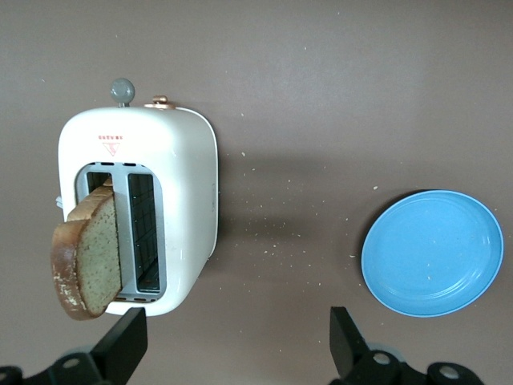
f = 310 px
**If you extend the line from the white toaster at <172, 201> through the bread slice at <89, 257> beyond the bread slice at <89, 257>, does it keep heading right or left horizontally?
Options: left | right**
left

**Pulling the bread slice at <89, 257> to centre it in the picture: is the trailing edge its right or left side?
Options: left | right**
left

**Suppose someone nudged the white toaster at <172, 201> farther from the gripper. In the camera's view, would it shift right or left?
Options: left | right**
left

